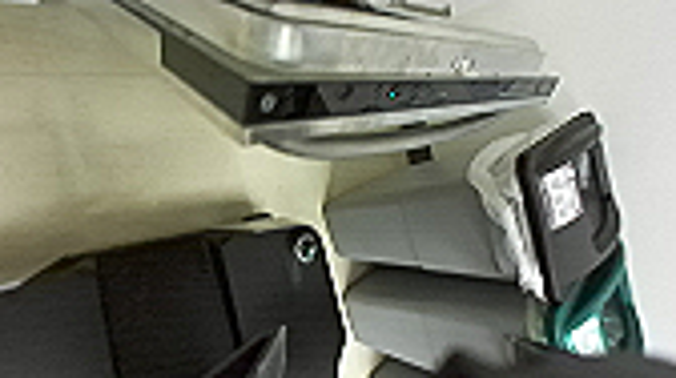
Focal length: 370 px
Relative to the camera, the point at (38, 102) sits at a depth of 74 centimeters.
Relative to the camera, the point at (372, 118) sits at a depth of 35 centimeters.
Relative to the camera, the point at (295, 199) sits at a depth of 112 centimeters.
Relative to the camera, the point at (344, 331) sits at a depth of 79 centimeters.
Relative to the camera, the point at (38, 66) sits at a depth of 75 centimeters.
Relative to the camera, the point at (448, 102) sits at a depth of 42 centimeters.
